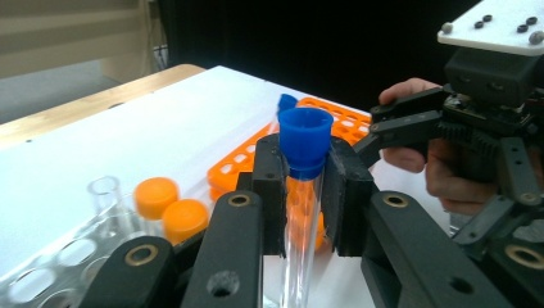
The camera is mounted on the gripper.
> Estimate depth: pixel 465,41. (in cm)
16.7cm.
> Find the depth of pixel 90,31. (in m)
1.443m.
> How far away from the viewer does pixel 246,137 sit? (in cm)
41.3cm.
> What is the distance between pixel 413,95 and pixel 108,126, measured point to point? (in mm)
390mm.
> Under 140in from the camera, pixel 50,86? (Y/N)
Y.
